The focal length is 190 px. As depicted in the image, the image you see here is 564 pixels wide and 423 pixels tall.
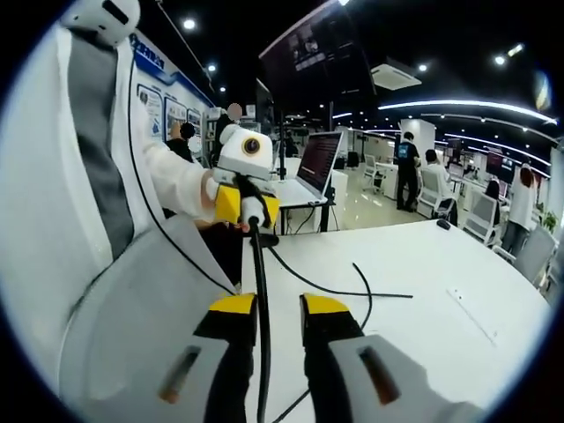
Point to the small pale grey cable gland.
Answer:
(252, 212)

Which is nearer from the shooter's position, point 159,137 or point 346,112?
point 159,137

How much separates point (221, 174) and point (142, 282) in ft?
0.625

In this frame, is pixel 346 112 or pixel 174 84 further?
pixel 346 112

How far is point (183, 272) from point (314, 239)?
1.639ft

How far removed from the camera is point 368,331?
30.0cm

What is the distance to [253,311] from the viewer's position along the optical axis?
8.9cm

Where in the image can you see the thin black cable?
(260, 274)

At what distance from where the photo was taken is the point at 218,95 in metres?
3.827

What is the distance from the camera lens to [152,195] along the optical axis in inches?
10.65

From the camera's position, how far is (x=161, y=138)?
197.4cm

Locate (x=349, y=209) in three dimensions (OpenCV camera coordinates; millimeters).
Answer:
(1185, -54, 3129)

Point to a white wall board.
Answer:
(150, 63)

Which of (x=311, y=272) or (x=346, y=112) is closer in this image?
(x=311, y=272)

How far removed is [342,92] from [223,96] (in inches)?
182.55

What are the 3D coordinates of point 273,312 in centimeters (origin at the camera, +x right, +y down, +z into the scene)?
(-1.9, 22.1, 36.8)

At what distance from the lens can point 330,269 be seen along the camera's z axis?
1.688 feet

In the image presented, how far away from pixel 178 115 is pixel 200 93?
4.114ft

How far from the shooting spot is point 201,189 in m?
0.302

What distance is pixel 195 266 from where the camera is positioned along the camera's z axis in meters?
0.312
